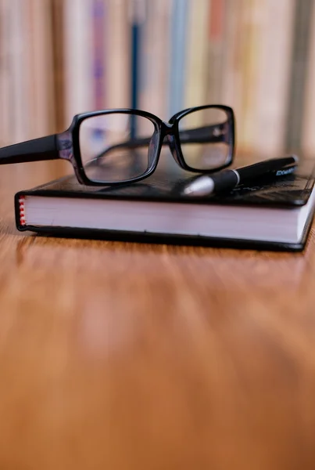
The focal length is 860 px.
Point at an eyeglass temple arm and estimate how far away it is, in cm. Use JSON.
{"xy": [184, 138], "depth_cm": 91.1}
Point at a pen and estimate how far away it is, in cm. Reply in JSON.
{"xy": [240, 176], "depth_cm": 63.0}
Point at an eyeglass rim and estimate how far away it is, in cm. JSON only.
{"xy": [160, 137], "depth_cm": 68.0}
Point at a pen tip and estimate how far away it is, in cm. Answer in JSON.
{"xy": [200, 187], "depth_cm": 60.0}
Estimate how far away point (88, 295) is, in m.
0.525
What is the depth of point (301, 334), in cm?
47.9
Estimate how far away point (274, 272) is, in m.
0.562
